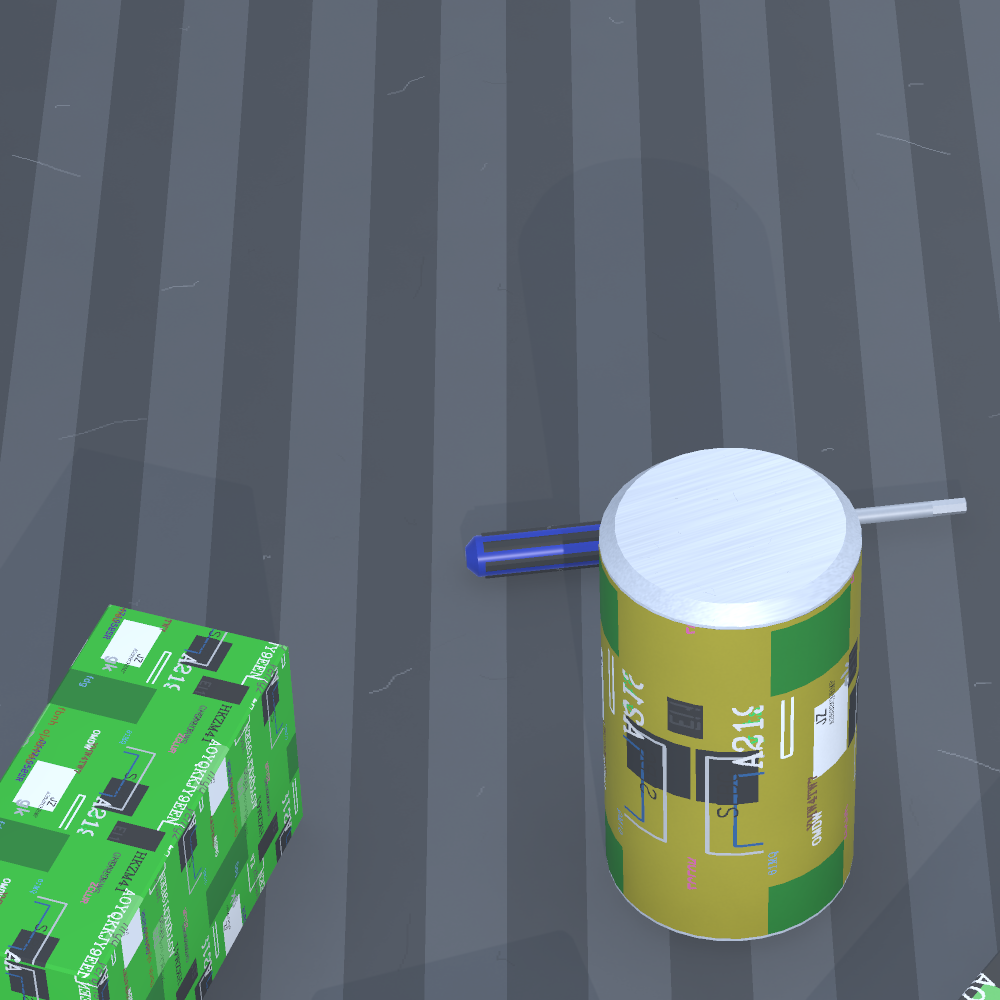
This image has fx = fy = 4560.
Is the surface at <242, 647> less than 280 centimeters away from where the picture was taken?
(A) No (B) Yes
(B) Yes
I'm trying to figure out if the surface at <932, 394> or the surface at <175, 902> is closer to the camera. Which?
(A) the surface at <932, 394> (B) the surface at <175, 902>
(B) the surface at <175, 902>
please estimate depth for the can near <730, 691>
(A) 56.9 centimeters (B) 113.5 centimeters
(B) 113.5 centimeters
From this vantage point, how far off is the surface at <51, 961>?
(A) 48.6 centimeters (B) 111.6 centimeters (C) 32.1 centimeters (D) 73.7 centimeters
(B) 111.6 centimeters
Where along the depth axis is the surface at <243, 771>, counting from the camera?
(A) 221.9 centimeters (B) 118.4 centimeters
(B) 118.4 centimeters
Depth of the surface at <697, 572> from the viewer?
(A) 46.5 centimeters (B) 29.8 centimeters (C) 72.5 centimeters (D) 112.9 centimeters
(D) 112.9 centimeters
